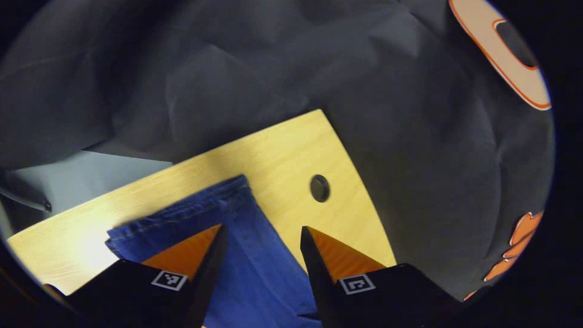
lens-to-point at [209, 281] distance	9 cm
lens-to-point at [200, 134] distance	63 cm
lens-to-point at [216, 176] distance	25 cm
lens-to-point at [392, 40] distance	26 cm
